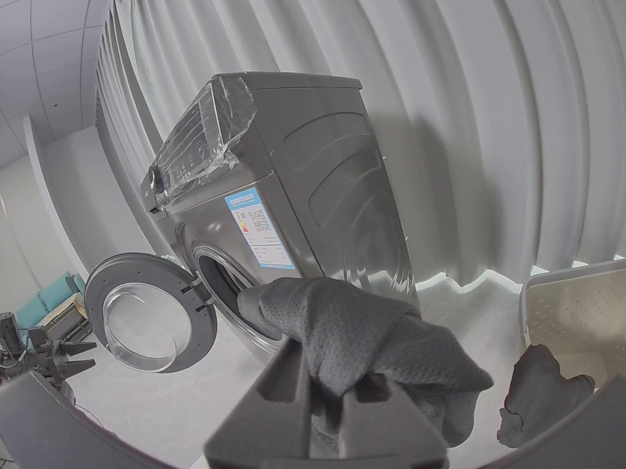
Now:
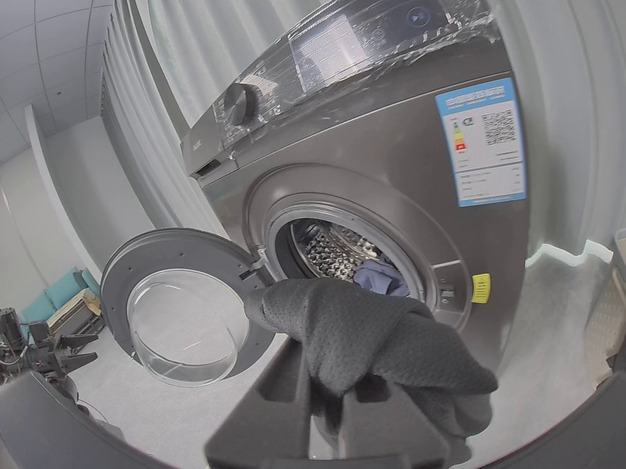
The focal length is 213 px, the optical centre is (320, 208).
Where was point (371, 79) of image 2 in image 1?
[197, 183]
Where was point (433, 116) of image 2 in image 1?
[227, 210]
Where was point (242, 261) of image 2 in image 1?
[182, 279]
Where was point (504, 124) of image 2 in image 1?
[261, 219]
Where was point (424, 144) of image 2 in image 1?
[230, 225]
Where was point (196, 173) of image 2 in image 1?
[150, 212]
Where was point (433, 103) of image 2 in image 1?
[224, 202]
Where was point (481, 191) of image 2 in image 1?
[267, 259]
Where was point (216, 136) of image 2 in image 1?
[152, 192]
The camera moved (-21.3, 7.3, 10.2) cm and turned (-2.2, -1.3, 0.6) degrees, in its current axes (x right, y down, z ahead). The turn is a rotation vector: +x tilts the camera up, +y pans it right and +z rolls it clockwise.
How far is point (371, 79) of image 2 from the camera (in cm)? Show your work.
Match in image 1: (197, 183)
Lens distortion: too large to triangulate
Estimated depth ~ 17.1 cm
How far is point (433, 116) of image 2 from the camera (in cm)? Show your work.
Match in image 1: (227, 210)
Lens distortion: too large to triangulate
Estimated depth ~ 16.3 cm
